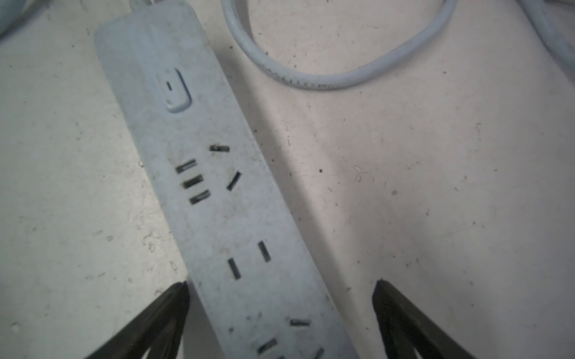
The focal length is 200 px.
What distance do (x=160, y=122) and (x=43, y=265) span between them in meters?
0.088

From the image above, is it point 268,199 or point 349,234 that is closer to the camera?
point 268,199

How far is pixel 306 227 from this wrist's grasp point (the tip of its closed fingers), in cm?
3.3

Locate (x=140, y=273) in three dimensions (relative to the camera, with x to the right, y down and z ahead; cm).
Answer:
(-6.8, 4.3, 9.8)

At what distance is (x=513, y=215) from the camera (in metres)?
0.123

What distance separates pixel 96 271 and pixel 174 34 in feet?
0.356

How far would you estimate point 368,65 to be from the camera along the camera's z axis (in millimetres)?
119

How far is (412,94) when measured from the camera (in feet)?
0.413

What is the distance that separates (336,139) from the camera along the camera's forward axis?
117 mm

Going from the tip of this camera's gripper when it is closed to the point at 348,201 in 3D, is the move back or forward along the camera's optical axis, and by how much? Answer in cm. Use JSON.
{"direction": "forward", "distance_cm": 1.8}

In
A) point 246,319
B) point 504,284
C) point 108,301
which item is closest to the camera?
point 246,319

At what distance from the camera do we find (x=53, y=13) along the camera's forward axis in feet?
0.358

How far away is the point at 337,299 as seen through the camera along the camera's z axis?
107 millimetres

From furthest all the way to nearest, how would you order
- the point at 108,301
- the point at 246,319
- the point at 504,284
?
the point at 504,284 → the point at 108,301 → the point at 246,319

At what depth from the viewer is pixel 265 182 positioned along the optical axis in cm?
8.0

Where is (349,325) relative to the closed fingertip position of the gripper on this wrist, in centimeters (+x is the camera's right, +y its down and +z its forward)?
(3.7, 2.1, 1.1)

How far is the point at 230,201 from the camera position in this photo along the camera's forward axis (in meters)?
0.078

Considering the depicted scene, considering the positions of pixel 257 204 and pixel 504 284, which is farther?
pixel 504 284

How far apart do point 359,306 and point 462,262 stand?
6.7 cm

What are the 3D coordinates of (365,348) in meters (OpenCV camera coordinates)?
(0.045, 0.083, 0.105)

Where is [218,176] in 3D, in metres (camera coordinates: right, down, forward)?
(-0.024, -0.001, 0.079)

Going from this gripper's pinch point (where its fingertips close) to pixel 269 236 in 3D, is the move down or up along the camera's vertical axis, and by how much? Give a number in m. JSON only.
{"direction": "up", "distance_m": 0.030}

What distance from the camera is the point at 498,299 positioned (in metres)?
0.116

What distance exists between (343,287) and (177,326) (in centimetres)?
8.0

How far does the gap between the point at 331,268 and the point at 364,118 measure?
0.274 feet

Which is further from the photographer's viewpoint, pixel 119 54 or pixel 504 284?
pixel 504 284

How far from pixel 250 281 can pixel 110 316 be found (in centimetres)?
7.6
